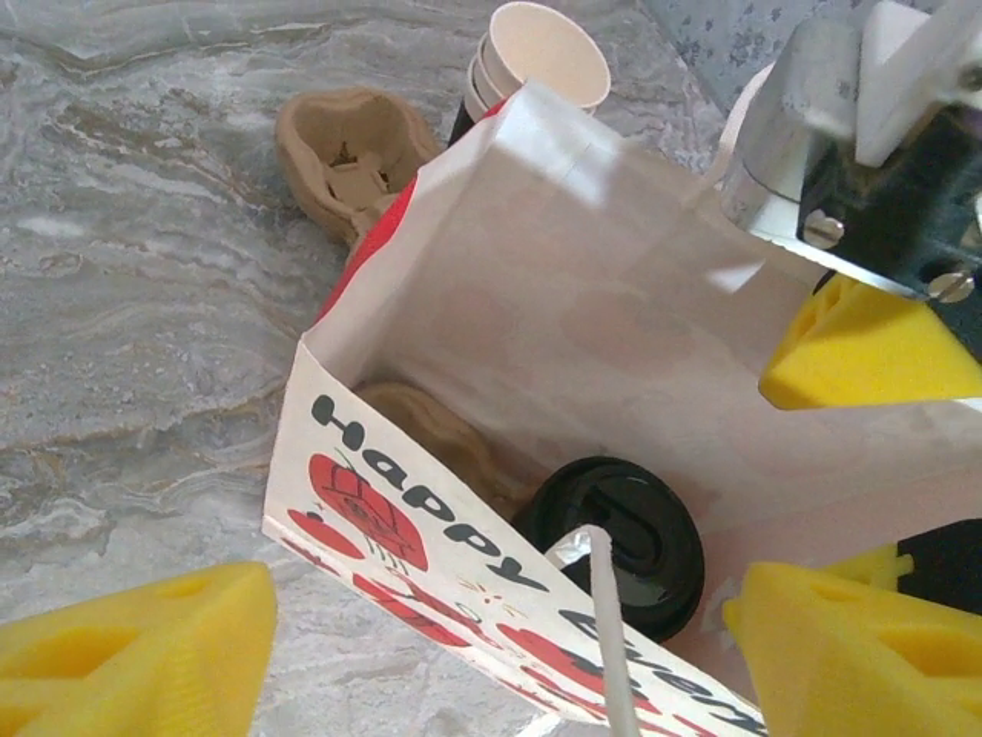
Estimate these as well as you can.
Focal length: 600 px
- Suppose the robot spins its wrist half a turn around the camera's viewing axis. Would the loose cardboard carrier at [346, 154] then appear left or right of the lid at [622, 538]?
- Right.
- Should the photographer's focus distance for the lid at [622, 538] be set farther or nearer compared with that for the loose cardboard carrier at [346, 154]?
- Nearer.
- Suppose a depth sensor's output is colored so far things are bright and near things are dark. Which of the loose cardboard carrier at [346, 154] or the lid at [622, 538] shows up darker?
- The lid.
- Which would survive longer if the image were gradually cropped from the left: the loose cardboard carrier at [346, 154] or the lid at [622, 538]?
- The lid.
